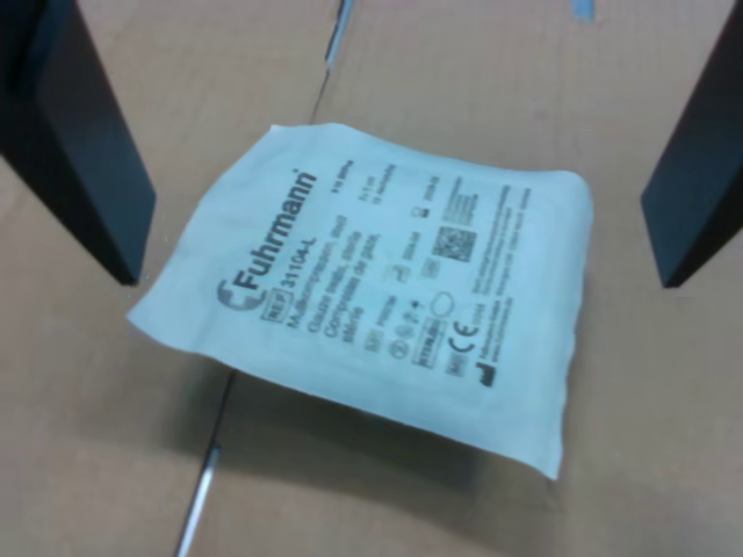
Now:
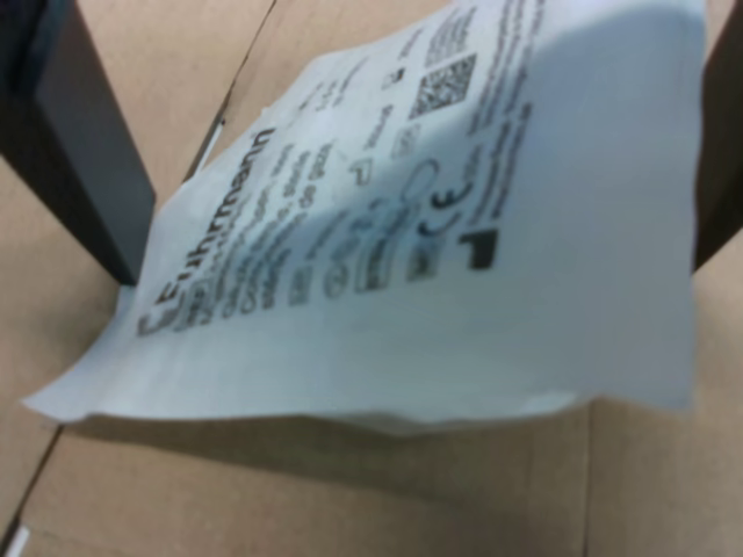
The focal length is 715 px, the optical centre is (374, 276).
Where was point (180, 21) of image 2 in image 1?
[260, 106]
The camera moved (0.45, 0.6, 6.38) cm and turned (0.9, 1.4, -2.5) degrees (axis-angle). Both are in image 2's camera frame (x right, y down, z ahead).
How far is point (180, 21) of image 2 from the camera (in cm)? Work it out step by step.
In image 1: (260, 106)
Lens distortion: small
Corrected for the turn = (260, 106) rotated by (-0.9, -1.4, 2.5) degrees = (250, 112)
Shift in y = 112 - 21 = 91 px
Pixels from centre = 112 - 276 = -164 px
Depth = (focal length * move down - pixels from centre * move ahead) / shift = (715 * 0.6 - (-164) * 6.38) / 91 = (429 - (-1046.32)) / 91 = 1475.32 / 91 = 16.2 cm
